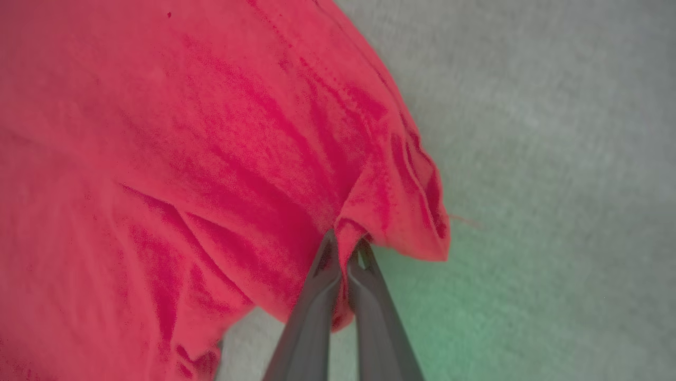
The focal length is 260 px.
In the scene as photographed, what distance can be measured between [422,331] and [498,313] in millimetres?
33

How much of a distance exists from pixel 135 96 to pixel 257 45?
70 mm

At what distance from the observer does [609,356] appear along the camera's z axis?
10.5 centimetres

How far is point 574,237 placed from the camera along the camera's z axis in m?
0.105

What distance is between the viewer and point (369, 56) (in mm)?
106

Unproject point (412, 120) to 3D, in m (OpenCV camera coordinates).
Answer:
(0.031, -0.028, 0.106)

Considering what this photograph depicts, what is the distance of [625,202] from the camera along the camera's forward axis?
10.3 cm

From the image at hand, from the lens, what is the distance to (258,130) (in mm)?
117

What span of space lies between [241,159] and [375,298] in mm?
87

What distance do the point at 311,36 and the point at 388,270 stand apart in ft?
0.344

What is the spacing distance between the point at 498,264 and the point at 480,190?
1.28 inches

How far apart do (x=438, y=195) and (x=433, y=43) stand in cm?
6.5

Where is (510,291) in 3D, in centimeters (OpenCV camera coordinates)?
(7.4, 4.3, 10.8)

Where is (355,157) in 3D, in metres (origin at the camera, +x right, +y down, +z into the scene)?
(0.008, -0.014, 0.108)

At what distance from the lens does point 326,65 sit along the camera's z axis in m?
0.108

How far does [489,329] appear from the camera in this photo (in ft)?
0.358

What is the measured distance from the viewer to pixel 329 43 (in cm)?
10.6

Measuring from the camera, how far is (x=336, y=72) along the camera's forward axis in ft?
0.349
